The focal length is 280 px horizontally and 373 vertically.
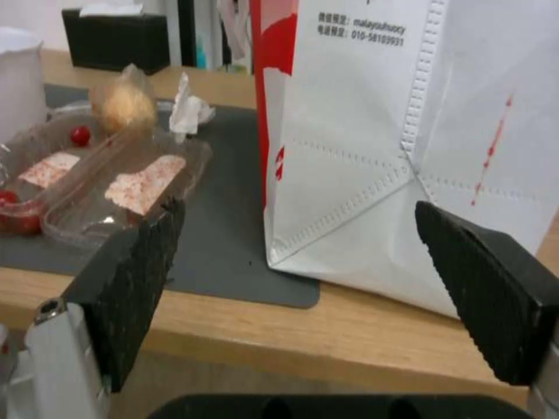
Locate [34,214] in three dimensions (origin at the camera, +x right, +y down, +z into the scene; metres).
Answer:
(-0.241, 0.004, 0.270)

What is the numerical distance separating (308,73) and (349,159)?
56mm

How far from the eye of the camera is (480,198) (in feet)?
0.636

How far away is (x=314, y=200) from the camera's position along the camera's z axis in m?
0.230

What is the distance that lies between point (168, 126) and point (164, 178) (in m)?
0.171

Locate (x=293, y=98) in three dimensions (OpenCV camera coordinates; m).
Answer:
(0.009, -0.063, 0.215)

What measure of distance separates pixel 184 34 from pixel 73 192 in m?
0.784

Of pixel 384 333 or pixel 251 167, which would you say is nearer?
pixel 384 333

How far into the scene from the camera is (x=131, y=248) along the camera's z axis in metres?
0.088

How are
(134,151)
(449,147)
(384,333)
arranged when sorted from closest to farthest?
(449,147)
(384,333)
(134,151)

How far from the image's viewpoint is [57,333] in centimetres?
6.4

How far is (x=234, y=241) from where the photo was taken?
290mm

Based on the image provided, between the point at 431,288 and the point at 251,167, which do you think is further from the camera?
the point at 251,167

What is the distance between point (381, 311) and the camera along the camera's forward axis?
244 millimetres

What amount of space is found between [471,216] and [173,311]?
0.759ft

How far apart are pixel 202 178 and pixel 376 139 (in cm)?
24.4

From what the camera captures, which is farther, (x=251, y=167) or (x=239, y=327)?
(x=251, y=167)

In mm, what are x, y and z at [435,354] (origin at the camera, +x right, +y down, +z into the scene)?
(120, 85, 219)

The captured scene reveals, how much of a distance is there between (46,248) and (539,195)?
0.404m

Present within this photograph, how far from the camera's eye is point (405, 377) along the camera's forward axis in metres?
0.210

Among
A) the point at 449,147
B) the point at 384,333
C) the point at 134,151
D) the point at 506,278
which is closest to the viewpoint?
the point at 506,278

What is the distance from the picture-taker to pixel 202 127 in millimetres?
492

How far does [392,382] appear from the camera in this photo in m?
0.213
